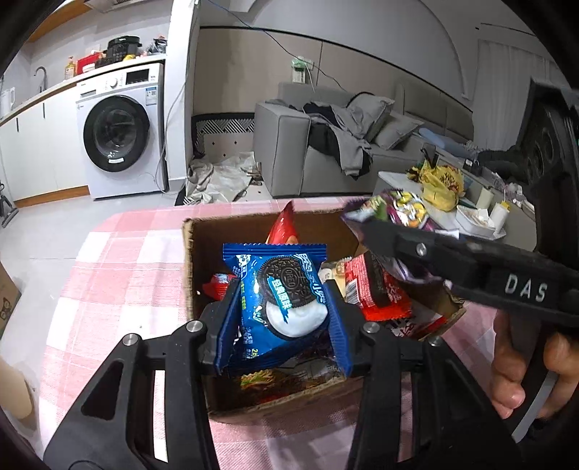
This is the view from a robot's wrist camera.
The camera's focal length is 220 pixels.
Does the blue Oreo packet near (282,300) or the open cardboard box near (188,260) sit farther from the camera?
the open cardboard box
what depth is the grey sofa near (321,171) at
187.6 cm
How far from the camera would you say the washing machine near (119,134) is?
152.2 cm
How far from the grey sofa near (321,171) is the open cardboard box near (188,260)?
180.5 cm
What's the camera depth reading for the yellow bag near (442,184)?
102.7 cm
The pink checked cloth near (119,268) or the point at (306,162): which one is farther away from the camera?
the point at (306,162)
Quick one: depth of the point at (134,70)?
116.9 cm
